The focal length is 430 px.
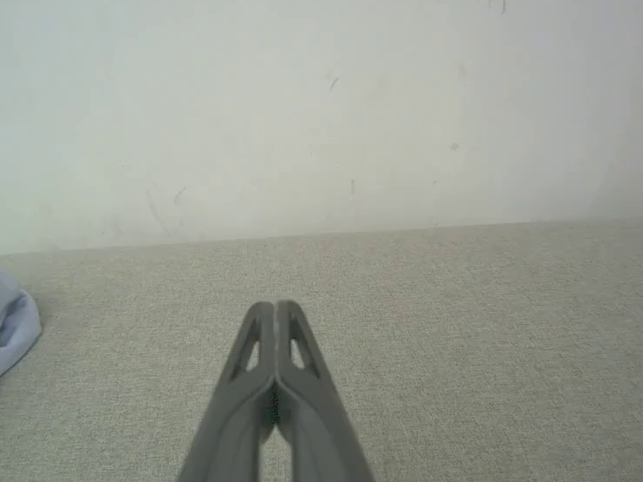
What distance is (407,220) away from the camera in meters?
0.61

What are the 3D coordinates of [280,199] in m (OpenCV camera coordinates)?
(-0.056, -0.054, 0.570)

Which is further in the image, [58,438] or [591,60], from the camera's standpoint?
[591,60]

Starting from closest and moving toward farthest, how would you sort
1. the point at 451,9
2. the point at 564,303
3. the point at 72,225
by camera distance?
1. the point at 564,303
2. the point at 451,9
3. the point at 72,225

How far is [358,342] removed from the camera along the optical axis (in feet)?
0.96

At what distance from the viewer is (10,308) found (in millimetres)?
302

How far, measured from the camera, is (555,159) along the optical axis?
582 millimetres

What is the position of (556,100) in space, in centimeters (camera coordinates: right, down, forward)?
(28.0, -16.8, 53.7)

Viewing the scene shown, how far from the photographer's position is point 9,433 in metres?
0.23

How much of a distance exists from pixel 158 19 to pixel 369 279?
0.35 meters

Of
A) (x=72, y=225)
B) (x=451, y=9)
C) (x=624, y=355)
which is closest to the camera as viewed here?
(x=624, y=355)

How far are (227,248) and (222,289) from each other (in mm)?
79

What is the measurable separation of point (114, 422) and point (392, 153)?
1.420 ft

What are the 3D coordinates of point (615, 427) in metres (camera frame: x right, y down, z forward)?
(0.160, 0.102, 0.238)

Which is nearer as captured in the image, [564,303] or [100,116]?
[564,303]

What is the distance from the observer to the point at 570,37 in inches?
19.57

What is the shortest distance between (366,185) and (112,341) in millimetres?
375

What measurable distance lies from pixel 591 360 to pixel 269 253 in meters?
0.26

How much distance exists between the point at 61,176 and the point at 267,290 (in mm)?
355

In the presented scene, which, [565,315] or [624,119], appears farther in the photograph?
[624,119]

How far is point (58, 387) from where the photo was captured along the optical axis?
0.26 meters

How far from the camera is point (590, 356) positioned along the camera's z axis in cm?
28.3

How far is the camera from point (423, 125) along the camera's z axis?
1.759 ft
